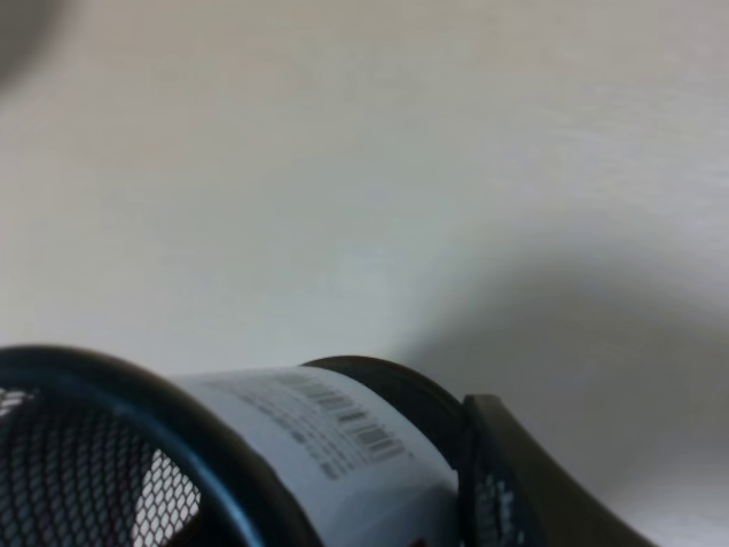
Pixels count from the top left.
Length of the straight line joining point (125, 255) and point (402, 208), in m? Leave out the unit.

0.094

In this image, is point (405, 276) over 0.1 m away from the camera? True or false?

true

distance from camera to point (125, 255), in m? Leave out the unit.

0.232

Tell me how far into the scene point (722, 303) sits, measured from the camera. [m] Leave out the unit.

0.215

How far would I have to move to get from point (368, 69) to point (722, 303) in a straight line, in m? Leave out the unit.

0.130

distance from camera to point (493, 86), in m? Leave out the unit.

0.209

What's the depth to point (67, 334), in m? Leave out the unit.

0.240

